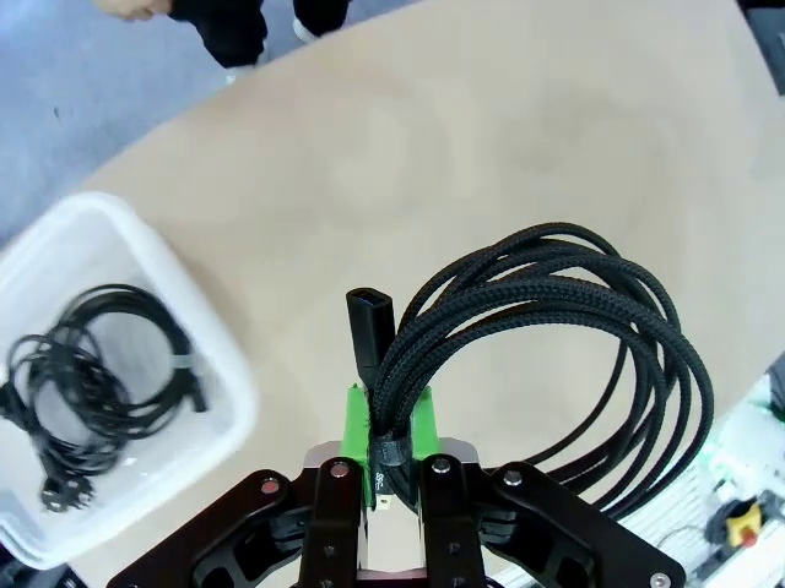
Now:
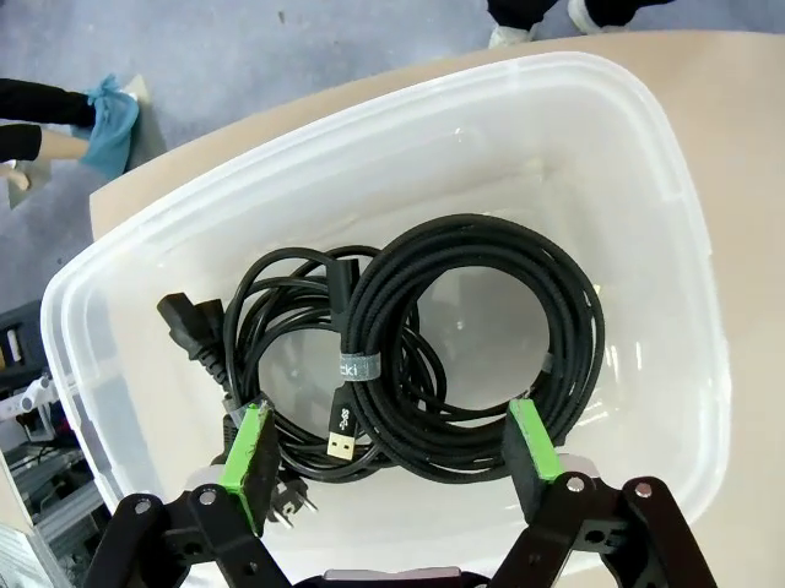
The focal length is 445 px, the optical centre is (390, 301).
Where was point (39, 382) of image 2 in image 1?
out of view
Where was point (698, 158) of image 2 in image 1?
[250, 182]
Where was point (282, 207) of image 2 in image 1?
[12, 316]
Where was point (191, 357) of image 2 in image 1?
[4, 417]
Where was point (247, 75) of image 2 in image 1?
[38, 176]
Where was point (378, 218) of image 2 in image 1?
[68, 302]
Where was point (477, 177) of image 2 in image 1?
[107, 258]
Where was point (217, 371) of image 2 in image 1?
[18, 422]
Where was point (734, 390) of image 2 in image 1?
[346, 334]
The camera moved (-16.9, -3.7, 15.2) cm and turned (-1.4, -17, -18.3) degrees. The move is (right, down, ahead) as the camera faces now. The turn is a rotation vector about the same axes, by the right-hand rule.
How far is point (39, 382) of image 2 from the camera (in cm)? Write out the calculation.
Same point in image 1: out of view, so can't triangulate
Depth by eye ≈ 88.9 cm
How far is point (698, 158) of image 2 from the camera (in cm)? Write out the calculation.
Same point in image 1: (250, 182)
Lens distortion: too large to triangulate
Depth by eye ≈ 22.5 cm
